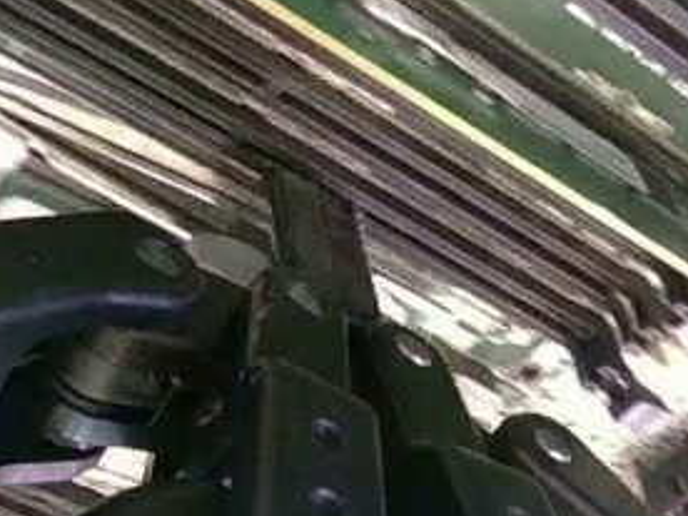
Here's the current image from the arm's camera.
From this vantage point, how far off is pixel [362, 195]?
I'd estimate 162 mm.
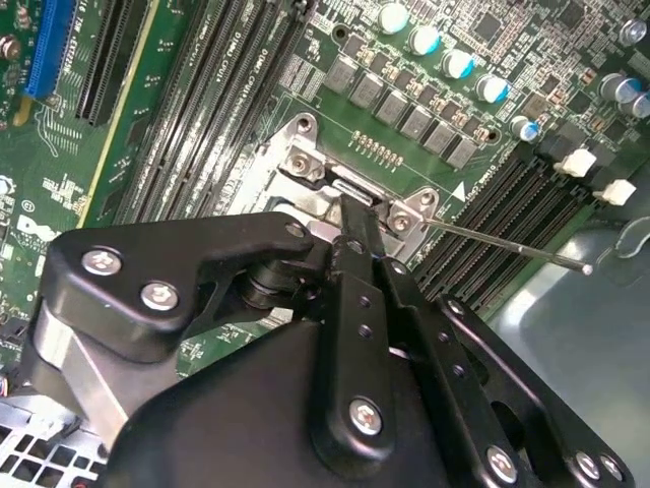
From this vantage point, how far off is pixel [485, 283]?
I'd estimate 182 mm.
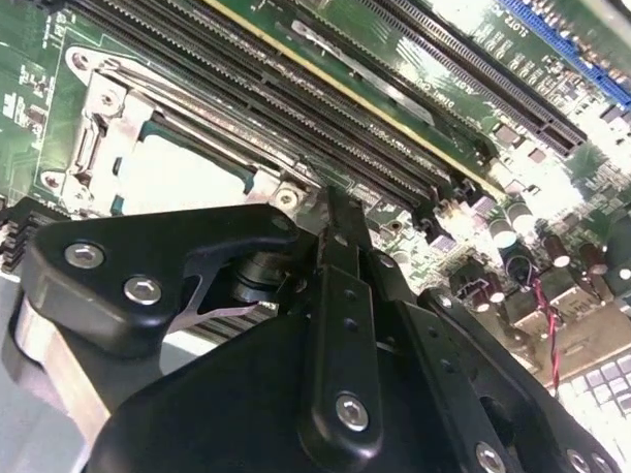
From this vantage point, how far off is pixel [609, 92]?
I'd estimate 119 mm.
